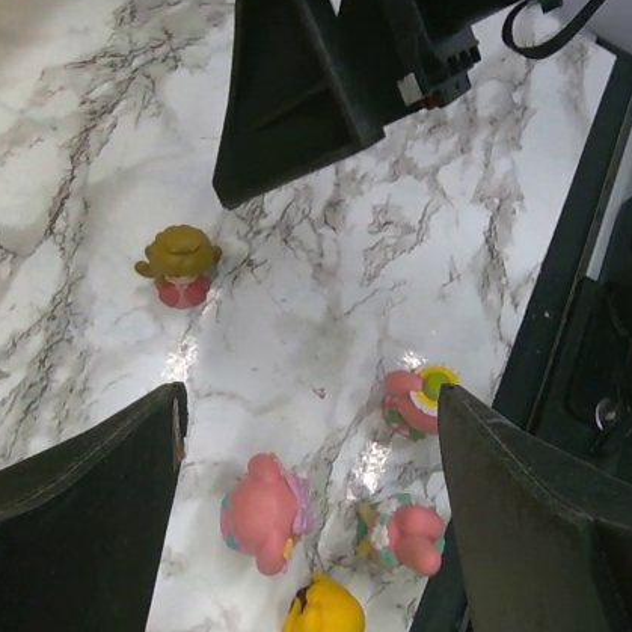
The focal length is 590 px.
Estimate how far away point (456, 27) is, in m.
0.210
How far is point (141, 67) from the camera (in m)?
0.413
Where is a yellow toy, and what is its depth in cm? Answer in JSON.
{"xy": [326, 619], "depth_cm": 28.4}
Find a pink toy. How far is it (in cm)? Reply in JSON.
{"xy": [266, 513], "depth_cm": 29.0}
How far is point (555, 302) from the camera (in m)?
0.444
